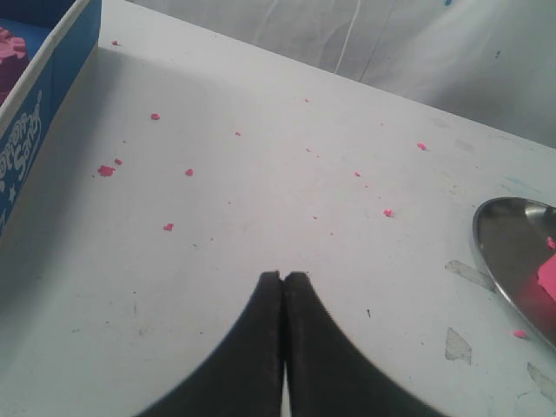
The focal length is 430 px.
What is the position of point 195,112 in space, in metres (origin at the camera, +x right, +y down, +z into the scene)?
(-0.089, -0.084, 0.468)

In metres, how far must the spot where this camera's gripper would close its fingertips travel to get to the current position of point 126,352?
0.168

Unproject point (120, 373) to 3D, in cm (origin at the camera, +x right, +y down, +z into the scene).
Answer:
(-8.7, 10.2, 23.9)

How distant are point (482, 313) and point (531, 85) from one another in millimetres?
536

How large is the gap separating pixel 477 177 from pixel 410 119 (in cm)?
13.8

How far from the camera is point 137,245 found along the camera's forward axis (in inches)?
12.10

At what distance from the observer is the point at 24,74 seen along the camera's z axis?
27.5cm

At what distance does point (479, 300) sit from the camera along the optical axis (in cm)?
37.4

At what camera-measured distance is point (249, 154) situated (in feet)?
1.437

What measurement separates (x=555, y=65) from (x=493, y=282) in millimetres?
502

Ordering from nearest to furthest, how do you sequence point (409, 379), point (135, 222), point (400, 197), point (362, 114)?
point (409, 379) → point (135, 222) → point (400, 197) → point (362, 114)

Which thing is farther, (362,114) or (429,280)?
(362,114)

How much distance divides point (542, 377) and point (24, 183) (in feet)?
1.367

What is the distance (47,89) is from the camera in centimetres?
33.1

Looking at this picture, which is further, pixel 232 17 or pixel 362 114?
pixel 232 17

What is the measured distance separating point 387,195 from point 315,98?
207mm

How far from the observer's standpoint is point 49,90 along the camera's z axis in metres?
0.339

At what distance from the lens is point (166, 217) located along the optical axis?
13.21 inches

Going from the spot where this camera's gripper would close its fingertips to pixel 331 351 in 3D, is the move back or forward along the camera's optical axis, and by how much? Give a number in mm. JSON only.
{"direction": "back", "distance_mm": 42}

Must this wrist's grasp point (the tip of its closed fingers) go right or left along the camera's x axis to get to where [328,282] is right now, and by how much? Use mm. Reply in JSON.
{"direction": "right", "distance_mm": 39}

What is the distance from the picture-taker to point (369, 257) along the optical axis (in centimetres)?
37.3

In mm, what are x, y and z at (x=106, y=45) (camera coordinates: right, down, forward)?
(-208, -176, 528)

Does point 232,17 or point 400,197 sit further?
point 232,17

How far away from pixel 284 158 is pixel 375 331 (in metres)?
0.205

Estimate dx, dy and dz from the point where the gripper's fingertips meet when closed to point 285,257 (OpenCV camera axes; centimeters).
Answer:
(0.5, 2.3, 22.2)

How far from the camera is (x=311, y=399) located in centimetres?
6.3

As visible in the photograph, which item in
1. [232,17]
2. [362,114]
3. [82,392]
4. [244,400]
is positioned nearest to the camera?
[244,400]
